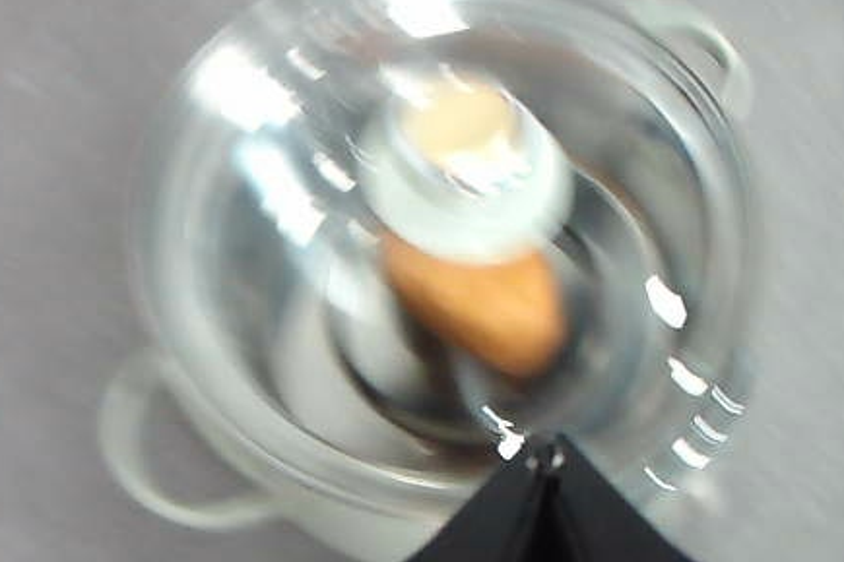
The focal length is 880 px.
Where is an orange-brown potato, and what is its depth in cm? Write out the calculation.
Location: (484, 305)
Edges: (401, 299), (564, 320)
Span in pixels = √((564 − 401)² + (320 − 299)²) = 164 px
Actual span ≈ 7.4 cm
Depth = focal length × actual span ÷ span in pixels = 880 × 7.4 ÷ 164 = 39.7 cm
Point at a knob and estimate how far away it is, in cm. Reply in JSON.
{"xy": [462, 163], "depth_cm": 29.3}
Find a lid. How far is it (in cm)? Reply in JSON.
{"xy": [282, 171], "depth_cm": 39.2}
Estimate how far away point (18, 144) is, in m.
0.51
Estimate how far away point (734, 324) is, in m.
0.35
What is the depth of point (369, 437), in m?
0.41
